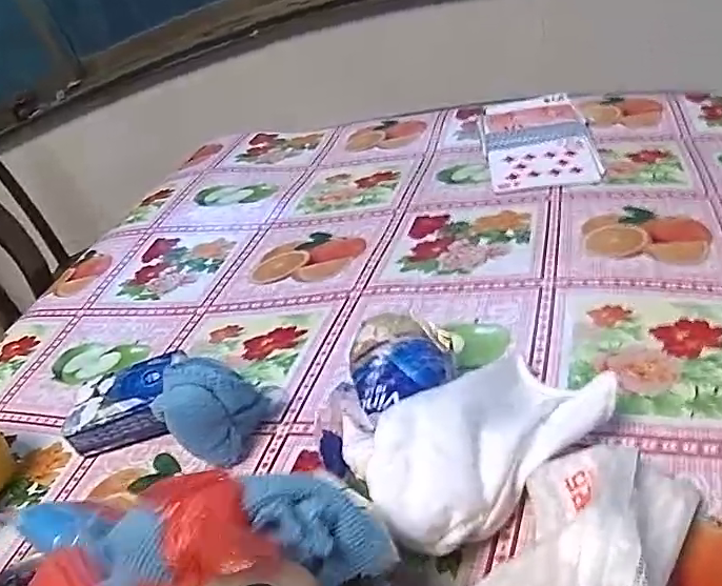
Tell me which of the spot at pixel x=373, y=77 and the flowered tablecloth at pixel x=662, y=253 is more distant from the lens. The spot at pixel x=373, y=77
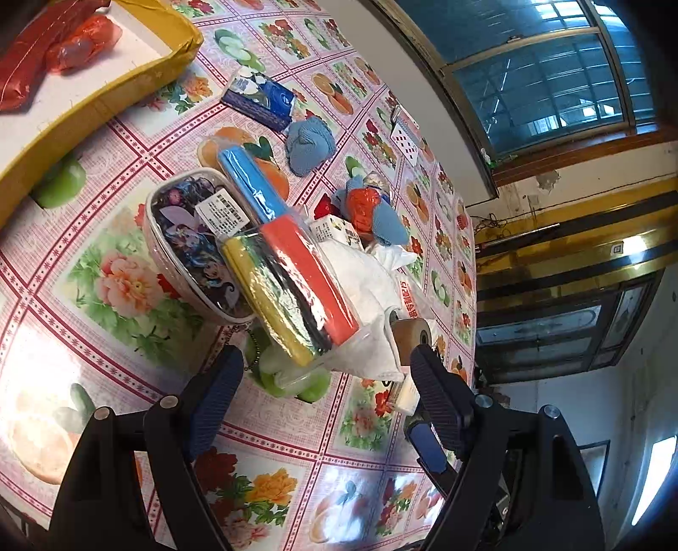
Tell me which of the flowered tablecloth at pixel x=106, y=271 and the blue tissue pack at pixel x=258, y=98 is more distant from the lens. The blue tissue pack
